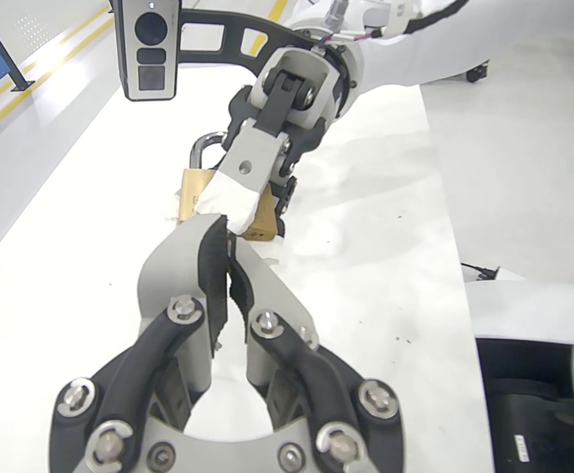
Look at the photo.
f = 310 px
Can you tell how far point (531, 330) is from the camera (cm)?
About 57.1 centimetres.
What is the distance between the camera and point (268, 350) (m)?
Its depth is about 0.081 metres.
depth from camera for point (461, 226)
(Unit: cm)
The camera is 119.6 centimetres from point (461, 226).
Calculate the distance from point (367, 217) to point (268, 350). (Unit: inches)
13.2 inches
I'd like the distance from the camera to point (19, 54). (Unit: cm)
It's about 186.3 centimetres away.
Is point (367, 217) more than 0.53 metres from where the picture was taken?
No.
